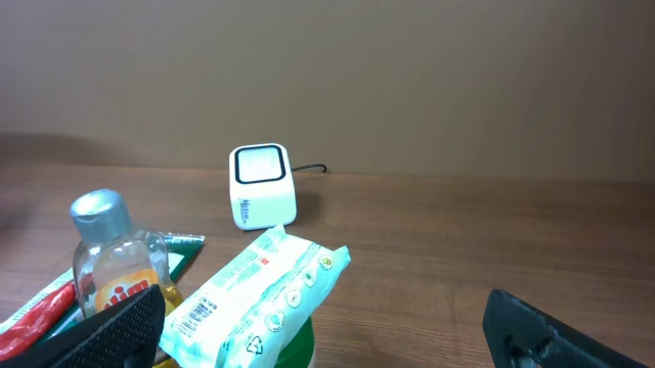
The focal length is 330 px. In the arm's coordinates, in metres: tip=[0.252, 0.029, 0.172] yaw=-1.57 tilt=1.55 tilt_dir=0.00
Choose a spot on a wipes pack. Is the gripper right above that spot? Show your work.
Wipes pack: at (237, 321)
Spot straight below the gripper: below the image
Offset right in the image ~ -0.051 m
Offset up in the image ~ 0.063 m
Image right, in the arm's axes = (cos(yaw), sin(yaw)) = (cos(-1.57), sin(-1.57)) = (0.001, -1.000)
Image up, in the arm's axes = (-sin(yaw), cos(yaw)) = (1.000, 0.001)
Move = offset right * image right + offset up * image up = -0.051 * (0.001, -1.000) + 0.063 * (1.000, 0.001) = (0.063, 0.051) m
Target = tip + move = (0.252, 0.029) + (0.063, 0.051) = (0.315, 0.080) m
Distance to move = sqrt(0.063**2 + 0.051**2) = 0.081 m
Lined up (within 0.02 m)? 0.081 >= 0.02, so no
